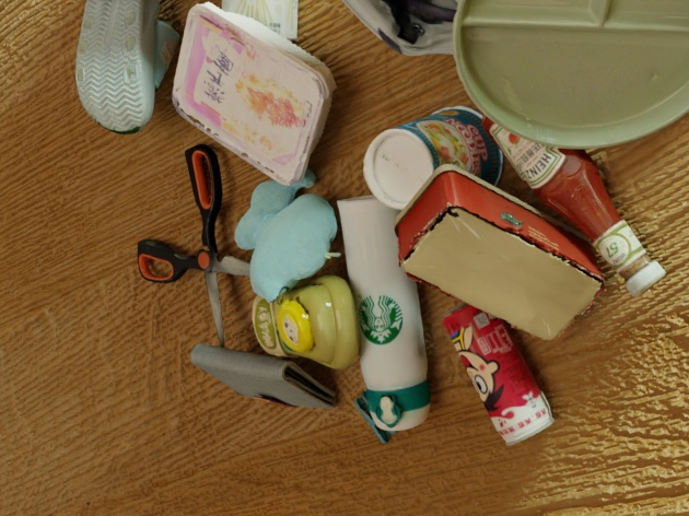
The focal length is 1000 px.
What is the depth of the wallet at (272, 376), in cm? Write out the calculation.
Edge pixels: (193, 364), (333, 393)
Actual size parallel to the image plane ≈ 14.9 cm
Apparent size = √((333 - 193)² + (393 - 364)²) = 143 px
Distance from the camera = focal length · actual size / apparent size = 1000 · 14.9 / 143 = 104.2 cm
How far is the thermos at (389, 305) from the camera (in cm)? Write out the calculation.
Edge pixels: (363, 196), (387, 442)
Actual size parallel to the image plane ≈ 23.8 cm
Apparent size = √((387 - 363)² + (442 - 196)²) = 247 px
Distance from the camera = focal length · actual size / apparent size = 1000 · 23.8 / 247 = 96.4 cm
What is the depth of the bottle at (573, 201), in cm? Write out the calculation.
Edge pixels: (485, 117), (649, 288)
Actual size parallel to the image plane ≈ 20.4 cm
Apparent size = √((649 - 485)² + (288 - 117)²) = 237 px
Distance from the camera = focal length · actual size / apparent size = 1000 · 20.4 / 237 = 86.1 cm
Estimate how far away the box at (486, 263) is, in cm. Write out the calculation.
Edge pixels: (405, 207), (591, 304)
Actual size parallel to the image plane ≈ 17.6 cm
Apparent size = √((591 - 405)² + (304 - 207)²) = 210 px
Distance from the camera = focal length · actual size / apparent size = 1000 · 17.6 / 210 = 83.8 cm
